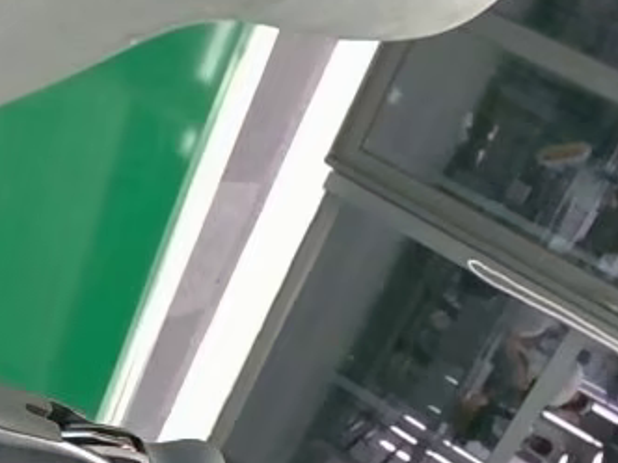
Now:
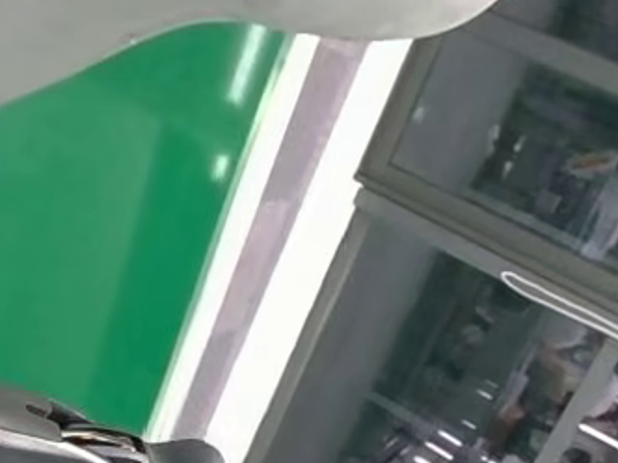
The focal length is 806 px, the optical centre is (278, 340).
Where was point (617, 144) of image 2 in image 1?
[588, 136]
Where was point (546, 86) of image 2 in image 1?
[522, 75]
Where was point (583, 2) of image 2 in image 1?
out of view
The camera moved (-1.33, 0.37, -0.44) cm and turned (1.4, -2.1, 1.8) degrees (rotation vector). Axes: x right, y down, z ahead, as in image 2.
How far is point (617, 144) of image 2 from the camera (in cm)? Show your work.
In image 1: (588, 136)
Lens distortion: small
Corrected for the turn = (588, 136) rotated by (-1.4, 2.1, -1.8) degrees = (614, 144)
Parallax in x = 614 − 617 = -3 px, too small to triangulate
Estimated depth ≈ 250.7 cm
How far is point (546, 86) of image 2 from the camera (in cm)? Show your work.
In image 1: (522, 75)
Lens distortion: small
Corrected for the turn = (522, 75) rotated by (-1.4, 2.1, -1.8) degrees = (544, 86)
Parallax in x = 544 − 546 = -2 px, too small to triangulate
Estimated depth ≈ 255.8 cm
